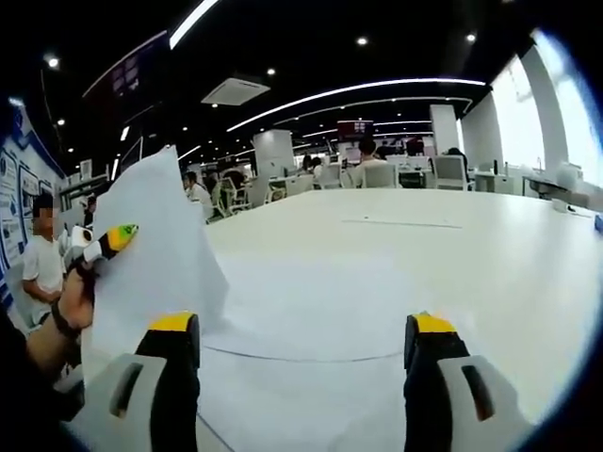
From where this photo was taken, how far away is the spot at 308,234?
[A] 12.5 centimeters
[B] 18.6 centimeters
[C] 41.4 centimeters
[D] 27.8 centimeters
[C]
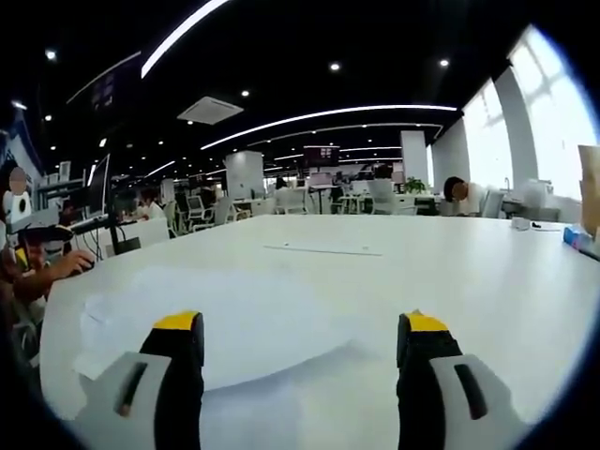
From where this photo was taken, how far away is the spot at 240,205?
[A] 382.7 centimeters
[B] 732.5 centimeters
[A]
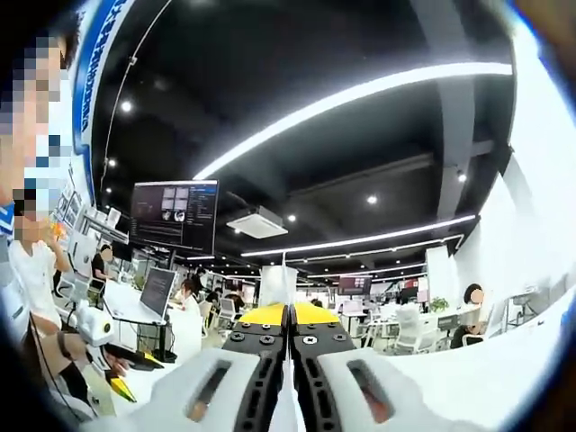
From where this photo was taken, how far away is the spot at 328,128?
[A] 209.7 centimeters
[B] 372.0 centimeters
[A]
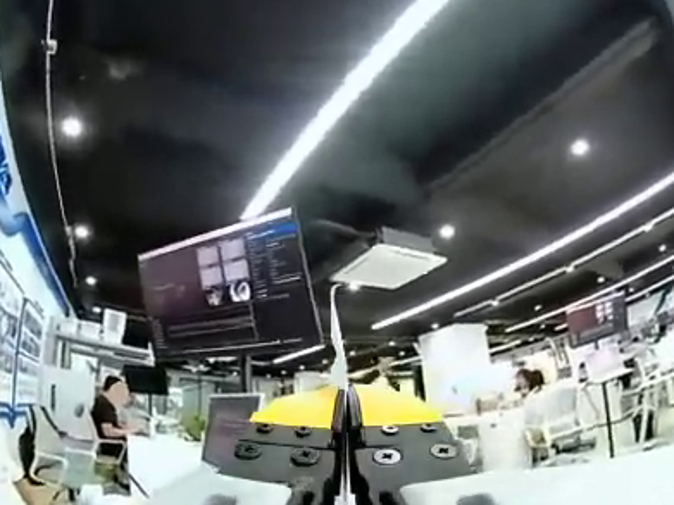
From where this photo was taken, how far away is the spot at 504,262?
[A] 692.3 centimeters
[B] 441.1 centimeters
[B]
